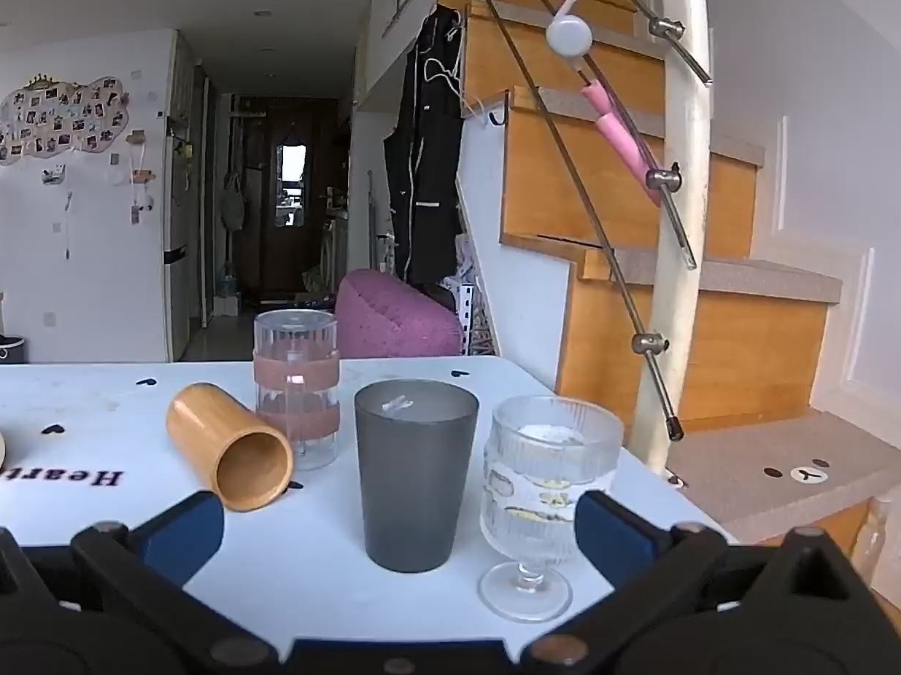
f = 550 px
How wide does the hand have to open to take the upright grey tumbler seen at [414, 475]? Approx. 6.5 cm.
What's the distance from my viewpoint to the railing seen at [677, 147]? Approx. 46.7 cm.
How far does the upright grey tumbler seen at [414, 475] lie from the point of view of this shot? Approx. 30.8 cm.
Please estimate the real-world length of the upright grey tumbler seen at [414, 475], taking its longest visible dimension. Approx. 12.7 cm.
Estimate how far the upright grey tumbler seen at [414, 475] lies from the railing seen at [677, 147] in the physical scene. Approx. 42.0 cm.
